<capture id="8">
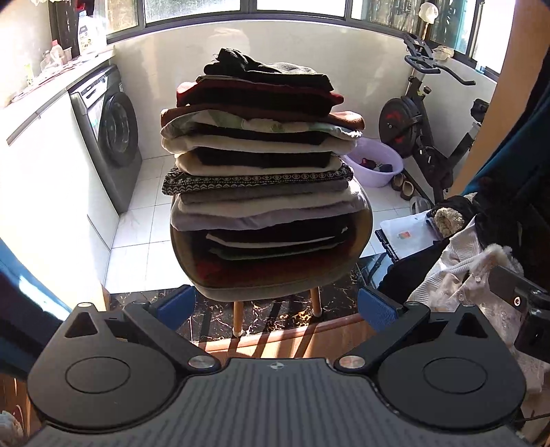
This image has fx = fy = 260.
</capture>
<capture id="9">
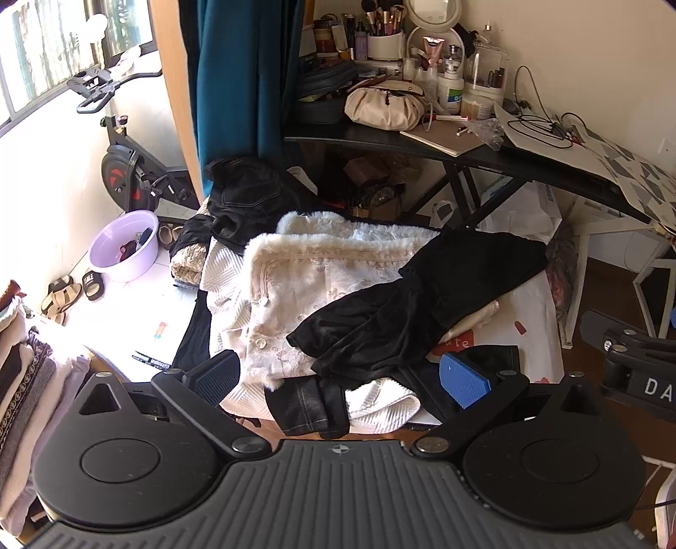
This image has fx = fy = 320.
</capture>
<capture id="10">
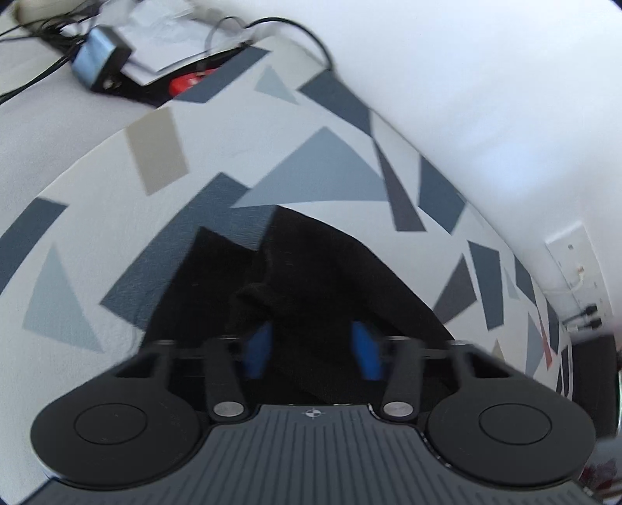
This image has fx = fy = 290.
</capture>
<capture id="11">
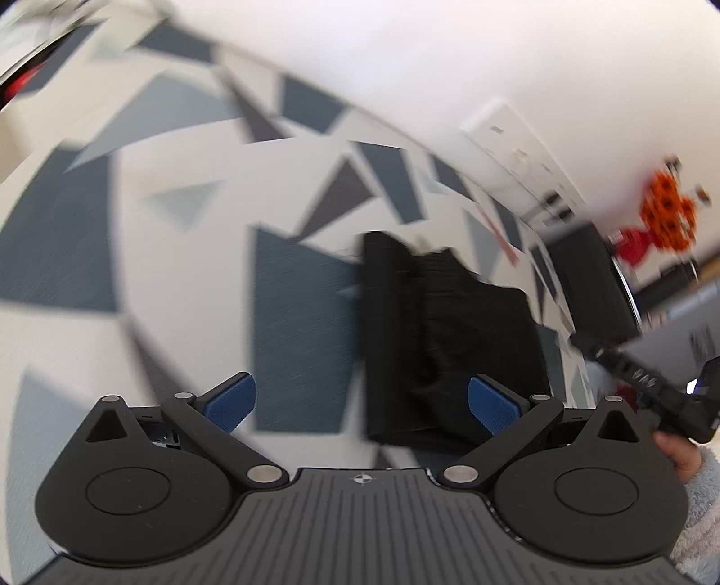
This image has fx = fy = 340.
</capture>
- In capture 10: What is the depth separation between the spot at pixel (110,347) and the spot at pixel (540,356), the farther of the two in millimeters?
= 263
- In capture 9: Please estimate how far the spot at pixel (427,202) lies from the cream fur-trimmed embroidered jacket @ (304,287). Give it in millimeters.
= 1009
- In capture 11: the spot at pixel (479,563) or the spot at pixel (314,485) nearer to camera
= spot at pixel (479,563)
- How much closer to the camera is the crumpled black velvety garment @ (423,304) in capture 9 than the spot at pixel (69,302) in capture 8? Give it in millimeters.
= 147
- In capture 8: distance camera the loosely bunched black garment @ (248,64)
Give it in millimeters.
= 517
